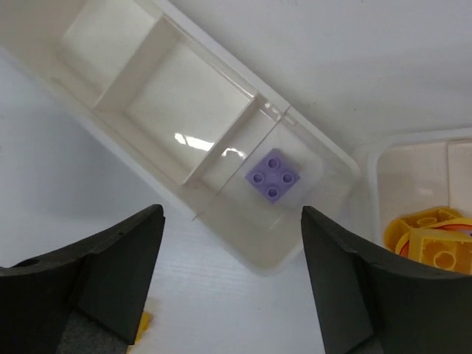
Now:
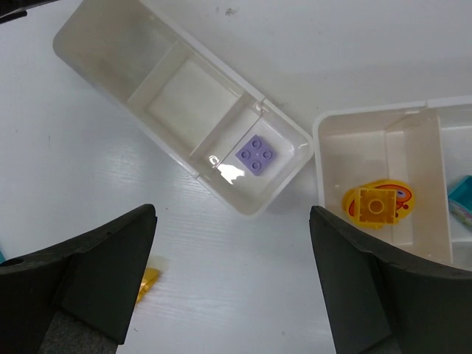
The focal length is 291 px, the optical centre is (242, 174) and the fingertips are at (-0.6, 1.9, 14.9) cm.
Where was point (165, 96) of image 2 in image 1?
[149, 94]
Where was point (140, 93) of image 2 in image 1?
[113, 92]
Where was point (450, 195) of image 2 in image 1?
out of view
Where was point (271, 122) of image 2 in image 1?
[293, 132]
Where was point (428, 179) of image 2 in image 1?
out of view
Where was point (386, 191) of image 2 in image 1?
[460, 241]
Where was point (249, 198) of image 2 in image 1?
[263, 240]
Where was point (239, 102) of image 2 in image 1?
[250, 106]
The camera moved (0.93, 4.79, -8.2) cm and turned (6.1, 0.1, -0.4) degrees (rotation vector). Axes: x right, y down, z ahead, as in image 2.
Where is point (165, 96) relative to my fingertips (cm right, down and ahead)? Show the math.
Match in image 1: (149, 94)
Lens distortion: small
Without the rotation = (149, 94) rotated by (-6.1, -0.1, 0.4) degrees = (151, 126)
Disparity in y = 126 - 96 = 30 px
Pixels from centre = 126 - 174 = -48 px
Depth = (focal length * move down - pixels from centre * move ahead) / disparity = (291 * 4.79 - (-48) * (-8.2)) / 30 = (1393.89 - 393.6) / 30 = 1000.29 / 30 = 33.3 cm
Right of the camera ~ -8.9 cm
Down from the camera ~ -9.0 cm
From the fingertips = (right, down, depth) - fingertips = (-8.9, -9.0, 33.3) - (-0.6, 1.9, 14.9) = (-8.3, -10.9, 18.4) cm
Between the fingers? no
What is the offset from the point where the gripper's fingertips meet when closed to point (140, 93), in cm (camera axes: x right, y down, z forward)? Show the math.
Match in image 1: (113, 92)
Lens distortion: small
Without the rotation = (113, 92) rotated by (-6.1, -0.1, 0.4) degrees = (116, 124)
Disparity in y = 124 - 93 = 31 px
Pixels from centre = 124 - 174 = -50 px
Depth = (focal length * move down - pixels from centre * move ahead) / disparity = (291 * 4.79 - (-50) * (-8.2)) / 31 = (1393.89 - 410) / 31 = 983.89 / 31 = 31.7 cm
Right of the camera ~ -11.2 cm
Down from the camera ~ -8.9 cm
From the fingertips = (right, down, depth) - fingertips = (-11.2, -8.9, 31.7) - (-0.6, 1.9, 14.9) = (-10.6, -10.8, 16.8) cm
Between the fingers? no
